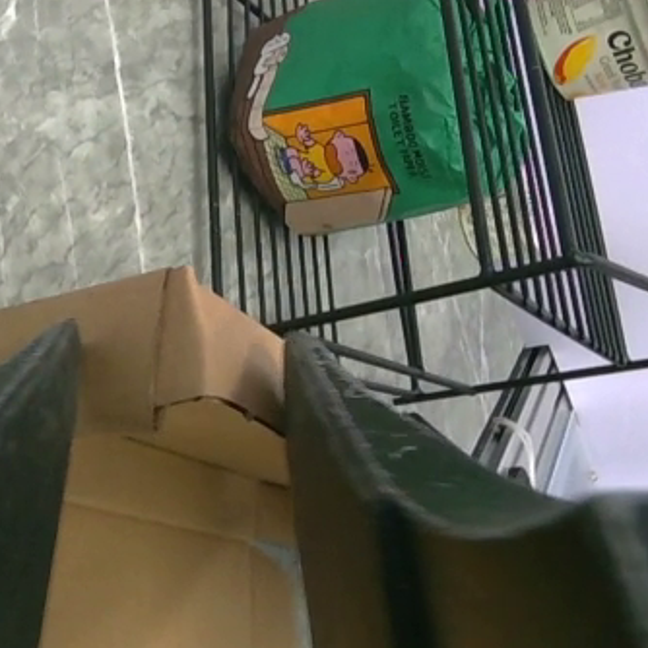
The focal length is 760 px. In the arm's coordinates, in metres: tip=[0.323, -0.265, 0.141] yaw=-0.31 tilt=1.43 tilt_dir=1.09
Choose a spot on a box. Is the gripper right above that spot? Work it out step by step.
Box: at (177, 600)
Going straight down, the gripper lands at: (178, 346)
Offset right in the image ≈ 0.138 m
Offset up in the image ≈ -0.039 m
Image right, in the arm's axes = (cos(yaw), sin(yaw)) = (cos(-0.31), sin(-0.31)) = (0.952, -0.305)
Image up, in the arm's axes = (-sin(yaw), cos(yaw)) = (0.305, 0.952)
Move = offset right × image right + offset up × image up = 0.138 × (0.952, -0.305) + (-0.039) × (0.305, 0.952) = (0.119, -0.079) m
New position = tip + move = (0.323, -0.265) + (0.119, -0.079) = (0.442, -0.344) m
Distance to move = √(0.119² + (-0.079)²) = 0.143 m
Lined up (within 0.02 m)? 0.143 ≥ 0.02, so no
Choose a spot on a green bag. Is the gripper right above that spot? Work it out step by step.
Green bag: at (344, 123)
Going straight down, the gripper lands at: (178, 346)
Offset right in the image ≈ 0.146 m
Offset up in the image ≈ 0.157 m
Image right, in the arm's axes = (cos(yaw), sin(yaw)) = (cos(-0.31), sin(-0.31)) = (0.952, -0.305)
Image up, in the arm's axes = (-sin(yaw), cos(yaw)) = (0.305, 0.952)
Move = offset right × image right + offset up × image up = 0.146 × (0.952, -0.305) + 0.157 × (0.305, 0.952) = (0.187, 0.105) m
New position = tip + move = (0.323, -0.265) + (0.187, 0.105) = (0.510, -0.160) m
Distance to move = √(0.187² + 0.105²) = 0.214 m
Lined up (within 0.02 m)? 0.214 ≥ 0.02, so no
